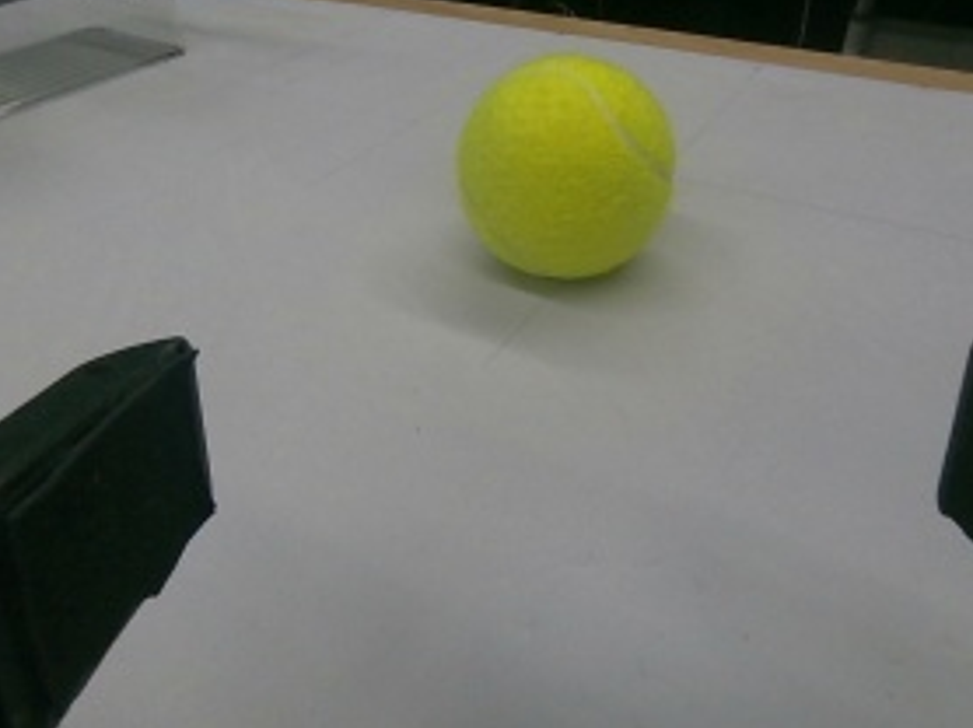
Please tell me the depth of the tennis ball at (565,138) as seen from the camera. Measure in centimetres. Tell me briefly.
Answer: Somewhere near 20.2cm.
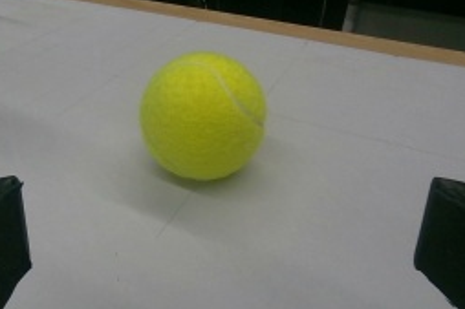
Please tell me the depth of the tennis ball at (204,105) as seen from the camera. Measure in centimetres. Tell me briefly.
Answer: Somewhere near 18.0cm.
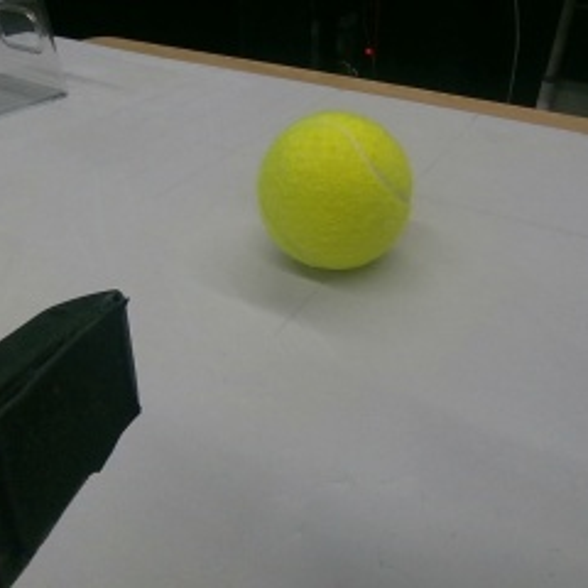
Please tell me the depth of the tennis ball at (334,182) as seen from the camera. Measure in centimetres. Tell me briefly.
Answer: Somewhere near 19.9cm.
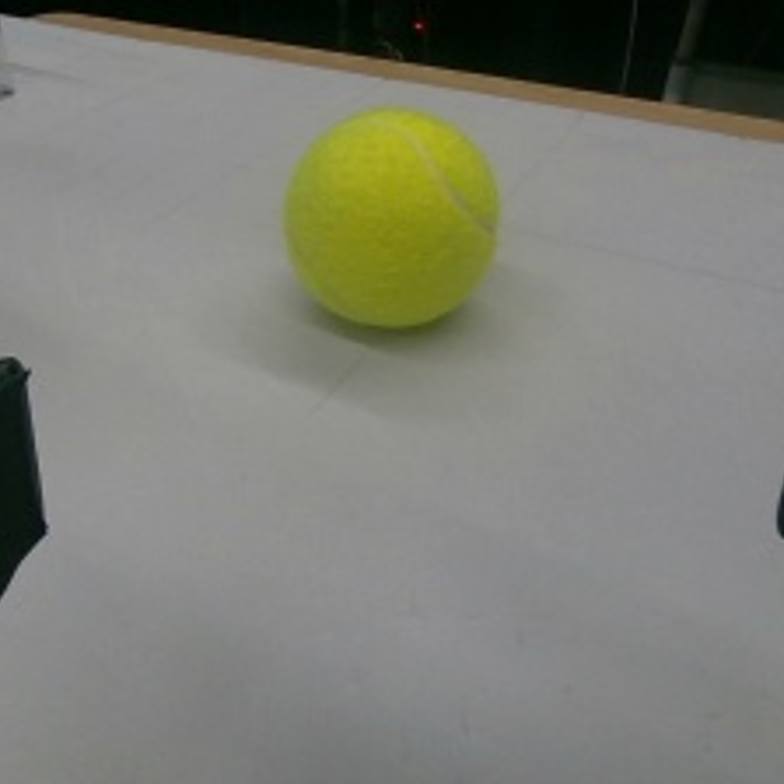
Please tell me the depth of the tennis ball at (390,201) as seen from the camera. Measure in centimetres. Tell me briefly.
Answer: Somewhere near 20.5cm.
